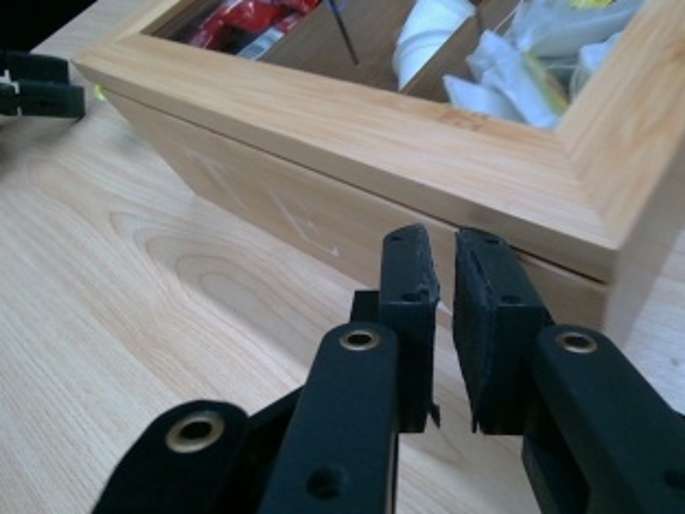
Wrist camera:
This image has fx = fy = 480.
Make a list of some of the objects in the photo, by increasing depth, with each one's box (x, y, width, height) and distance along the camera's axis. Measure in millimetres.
- clear plastic bag: [569, 33, 53, 65]; 137 mm
- clear plastic bag: [466, 31, 101, 98]; 144 mm
- white paper cup: [392, 31, 59, 59]; 205 mm

